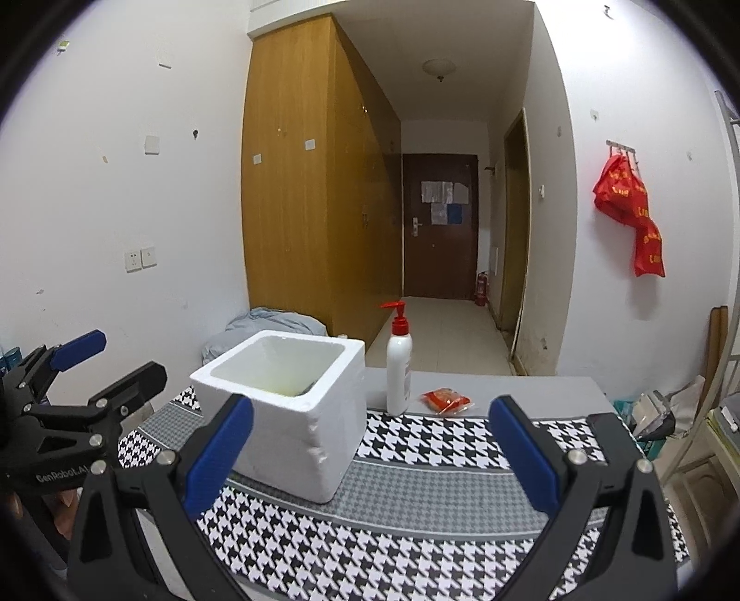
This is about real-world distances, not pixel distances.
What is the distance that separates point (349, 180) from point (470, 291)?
2.652m

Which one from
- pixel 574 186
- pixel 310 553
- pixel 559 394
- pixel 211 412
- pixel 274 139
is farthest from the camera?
pixel 274 139

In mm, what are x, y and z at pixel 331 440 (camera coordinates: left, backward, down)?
(43, -294, 141)

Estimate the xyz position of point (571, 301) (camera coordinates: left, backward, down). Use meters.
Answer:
(-0.971, -1.119, -0.064)

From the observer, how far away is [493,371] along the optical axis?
6.576 feet

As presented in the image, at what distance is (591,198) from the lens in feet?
3.079

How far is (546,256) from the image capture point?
4.769 feet

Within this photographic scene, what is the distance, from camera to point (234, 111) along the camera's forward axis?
1243 mm

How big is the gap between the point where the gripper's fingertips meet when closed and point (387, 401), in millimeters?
367

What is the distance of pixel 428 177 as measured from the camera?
3456mm

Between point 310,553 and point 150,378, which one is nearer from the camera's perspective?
point 150,378

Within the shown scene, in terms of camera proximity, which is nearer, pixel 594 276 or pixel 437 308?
pixel 594 276

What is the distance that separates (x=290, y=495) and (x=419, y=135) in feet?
13.452

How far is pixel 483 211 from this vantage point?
3.397 metres

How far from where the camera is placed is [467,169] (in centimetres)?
328.0

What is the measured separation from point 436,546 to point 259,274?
1680 millimetres

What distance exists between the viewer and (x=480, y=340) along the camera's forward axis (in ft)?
8.439

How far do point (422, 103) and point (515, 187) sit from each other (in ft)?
5.050

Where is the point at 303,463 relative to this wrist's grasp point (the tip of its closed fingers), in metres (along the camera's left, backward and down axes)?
(0.074, -0.141, 0.124)

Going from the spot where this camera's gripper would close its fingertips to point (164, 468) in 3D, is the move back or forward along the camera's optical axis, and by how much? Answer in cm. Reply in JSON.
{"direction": "back", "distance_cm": 7.3}

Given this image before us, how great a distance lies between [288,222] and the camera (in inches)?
58.57

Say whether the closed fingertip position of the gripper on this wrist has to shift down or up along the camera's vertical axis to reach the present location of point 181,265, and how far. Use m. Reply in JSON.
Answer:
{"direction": "up", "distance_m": 0.279}

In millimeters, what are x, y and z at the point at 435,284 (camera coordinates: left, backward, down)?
(-910, -3884, -425)

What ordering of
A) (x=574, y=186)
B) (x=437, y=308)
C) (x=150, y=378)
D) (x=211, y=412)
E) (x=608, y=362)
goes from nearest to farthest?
1. (x=150, y=378)
2. (x=211, y=412)
3. (x=574, y=186)
4. (x=608, y=362)
5. (x=437, y=308)

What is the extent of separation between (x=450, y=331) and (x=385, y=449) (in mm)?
2535

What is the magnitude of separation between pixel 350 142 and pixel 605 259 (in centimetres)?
165.8

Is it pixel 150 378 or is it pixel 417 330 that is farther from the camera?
pixel 417 330
